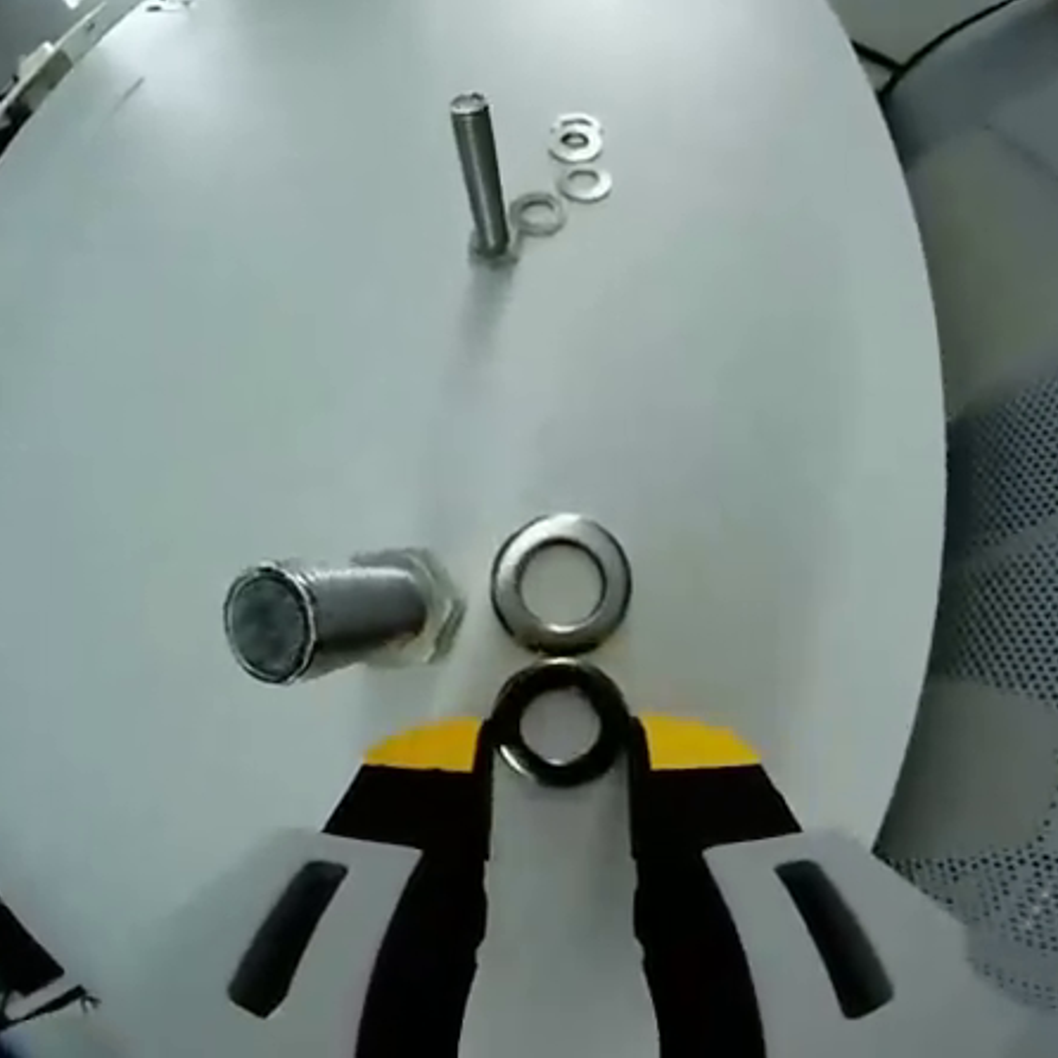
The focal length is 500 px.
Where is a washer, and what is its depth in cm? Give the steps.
Pixel: (570, 530)
Opposite edges: (561, 513), (561, 653)
Size in pixels = 653 - 513 = 140 px
Physical size ~ 3.7 cm
Depth = focal length * physical size / size in pixels = 500 * 3.7 / 140 = 13.2 cm
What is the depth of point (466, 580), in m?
0.138
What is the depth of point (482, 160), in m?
0.103
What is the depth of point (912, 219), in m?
0.153
